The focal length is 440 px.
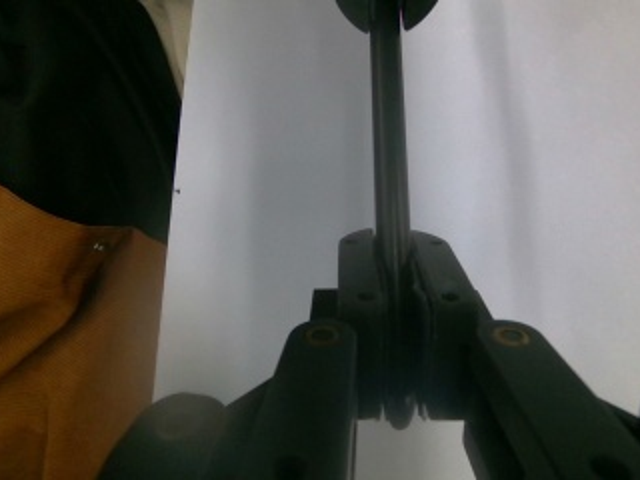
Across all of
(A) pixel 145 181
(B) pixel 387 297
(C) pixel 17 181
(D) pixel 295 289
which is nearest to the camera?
(B) pixel 387 297

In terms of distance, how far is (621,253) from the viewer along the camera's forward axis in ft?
0.46

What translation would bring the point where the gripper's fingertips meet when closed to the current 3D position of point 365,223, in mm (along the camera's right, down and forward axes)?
(0, -13, 51)

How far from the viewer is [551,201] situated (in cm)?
14.8

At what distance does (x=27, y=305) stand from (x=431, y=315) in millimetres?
218

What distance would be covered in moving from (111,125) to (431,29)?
192 mm

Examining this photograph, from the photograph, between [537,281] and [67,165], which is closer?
[537,281]

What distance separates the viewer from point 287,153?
0.17 m

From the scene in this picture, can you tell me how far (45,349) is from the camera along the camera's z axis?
24.5cm

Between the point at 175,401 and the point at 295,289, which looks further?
the point at 295,289

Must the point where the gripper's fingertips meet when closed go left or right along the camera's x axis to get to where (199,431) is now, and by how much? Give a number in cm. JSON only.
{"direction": "left", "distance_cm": 3.2}

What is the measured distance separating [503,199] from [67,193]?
21.5 cm

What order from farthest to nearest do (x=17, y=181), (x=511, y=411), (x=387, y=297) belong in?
(x=17, y=181) → (x=387, y=297) → (x=511, y=411)

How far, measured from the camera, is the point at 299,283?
16.7 cm

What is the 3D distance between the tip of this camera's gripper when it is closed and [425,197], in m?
0.06

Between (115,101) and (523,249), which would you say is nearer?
(523,249)

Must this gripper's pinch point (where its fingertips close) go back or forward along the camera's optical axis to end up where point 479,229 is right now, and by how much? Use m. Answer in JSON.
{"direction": "forward", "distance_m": 0.042}

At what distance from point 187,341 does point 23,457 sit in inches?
6.07

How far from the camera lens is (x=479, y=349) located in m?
0.07

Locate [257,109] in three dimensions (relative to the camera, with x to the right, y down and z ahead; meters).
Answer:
(-0.025, -0.053, 0.177)

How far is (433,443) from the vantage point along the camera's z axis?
15.1 centimetres

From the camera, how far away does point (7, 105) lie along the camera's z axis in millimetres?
227

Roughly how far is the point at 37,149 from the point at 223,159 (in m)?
0.12

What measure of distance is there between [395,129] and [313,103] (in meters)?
0.09

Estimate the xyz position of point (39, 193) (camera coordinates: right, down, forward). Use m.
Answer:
(-0.139, -0.023, 0.225)

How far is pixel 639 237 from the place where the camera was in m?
0.14

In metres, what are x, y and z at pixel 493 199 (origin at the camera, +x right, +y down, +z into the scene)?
(0.063, -0.015, 0.153)
